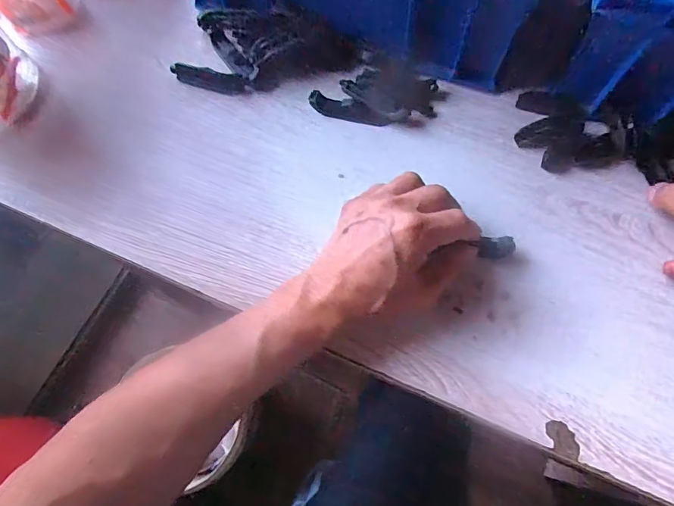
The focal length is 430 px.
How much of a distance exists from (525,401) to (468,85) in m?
0.283

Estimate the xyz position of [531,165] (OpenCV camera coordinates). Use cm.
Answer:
(17.3, -7.8, 38.4)

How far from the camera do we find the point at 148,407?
0.888ft

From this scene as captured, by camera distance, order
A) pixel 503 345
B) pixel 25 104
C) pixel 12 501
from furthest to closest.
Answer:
pixel 25 104 → pixel 503 345 → pixel 12 501

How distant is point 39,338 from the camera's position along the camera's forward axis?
770 mm

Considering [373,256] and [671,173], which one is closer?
[373,256]

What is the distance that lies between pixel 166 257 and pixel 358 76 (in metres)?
0.241

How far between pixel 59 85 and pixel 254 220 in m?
0.262

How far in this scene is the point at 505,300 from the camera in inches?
13.46

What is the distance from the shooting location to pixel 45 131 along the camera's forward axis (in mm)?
441

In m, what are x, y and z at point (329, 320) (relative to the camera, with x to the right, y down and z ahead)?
(-0.005, 0.047, 0.297)

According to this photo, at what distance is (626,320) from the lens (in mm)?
342

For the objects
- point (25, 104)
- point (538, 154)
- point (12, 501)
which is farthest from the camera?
point (25, 104)

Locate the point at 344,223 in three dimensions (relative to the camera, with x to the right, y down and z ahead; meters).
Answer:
(0.006, -0.022, 0.325)

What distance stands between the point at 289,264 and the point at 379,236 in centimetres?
10.3

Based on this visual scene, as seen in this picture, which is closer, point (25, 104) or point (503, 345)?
point (503, 345)

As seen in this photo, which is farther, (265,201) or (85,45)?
(85,45)

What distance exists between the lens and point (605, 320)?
342 millimetres

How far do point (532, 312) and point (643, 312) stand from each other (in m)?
0.091

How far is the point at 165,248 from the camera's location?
372 millimetres

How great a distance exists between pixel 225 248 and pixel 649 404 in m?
0.352

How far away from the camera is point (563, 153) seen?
0.382 m

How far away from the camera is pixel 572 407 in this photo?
316 millimetres
